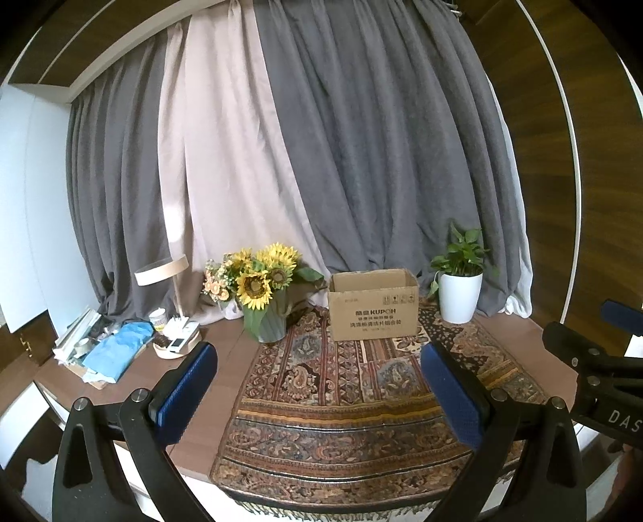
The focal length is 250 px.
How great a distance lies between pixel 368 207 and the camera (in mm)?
702

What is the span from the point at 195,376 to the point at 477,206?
76.8 centimetres

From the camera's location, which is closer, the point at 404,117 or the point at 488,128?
the point at 488,128

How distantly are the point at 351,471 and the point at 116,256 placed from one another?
1037 millimetres

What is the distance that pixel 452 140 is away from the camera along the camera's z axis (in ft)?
1.81

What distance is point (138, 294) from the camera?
775mm

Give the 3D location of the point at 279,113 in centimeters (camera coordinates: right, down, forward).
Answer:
(-12.7, -50.4, 66.0)

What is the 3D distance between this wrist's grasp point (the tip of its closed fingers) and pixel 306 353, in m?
0.53

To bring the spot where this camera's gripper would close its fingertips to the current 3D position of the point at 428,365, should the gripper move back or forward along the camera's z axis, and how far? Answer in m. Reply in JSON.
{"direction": "back", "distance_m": 0.033}

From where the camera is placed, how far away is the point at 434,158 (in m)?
0.61

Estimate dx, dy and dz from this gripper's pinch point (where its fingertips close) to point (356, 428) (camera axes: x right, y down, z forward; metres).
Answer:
(0.067, 0.247, 0.249)

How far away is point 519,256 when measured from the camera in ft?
1.84

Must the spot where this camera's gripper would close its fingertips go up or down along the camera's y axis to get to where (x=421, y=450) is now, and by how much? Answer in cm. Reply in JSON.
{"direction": "down", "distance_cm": 25.9}

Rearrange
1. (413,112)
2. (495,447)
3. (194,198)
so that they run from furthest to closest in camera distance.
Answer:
1. (194,198)
2. (413,112)
3. (495,447)

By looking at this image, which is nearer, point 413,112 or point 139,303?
point 413,112

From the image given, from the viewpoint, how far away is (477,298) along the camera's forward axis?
62.1 cm

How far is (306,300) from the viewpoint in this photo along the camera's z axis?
33.58 inches

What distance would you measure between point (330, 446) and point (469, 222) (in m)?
0.67

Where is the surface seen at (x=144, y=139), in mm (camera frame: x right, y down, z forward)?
(-630, -481, 631)

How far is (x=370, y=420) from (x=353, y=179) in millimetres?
608

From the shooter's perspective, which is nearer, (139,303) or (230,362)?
(230,362)

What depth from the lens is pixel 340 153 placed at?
2.129 feet

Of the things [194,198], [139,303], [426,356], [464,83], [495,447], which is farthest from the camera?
[139,303]

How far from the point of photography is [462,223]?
632mm

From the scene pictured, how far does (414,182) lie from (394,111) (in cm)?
24.0

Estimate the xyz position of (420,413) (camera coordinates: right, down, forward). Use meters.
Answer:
(0.190, 0.265, 0.381)

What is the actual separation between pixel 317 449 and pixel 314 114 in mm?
779
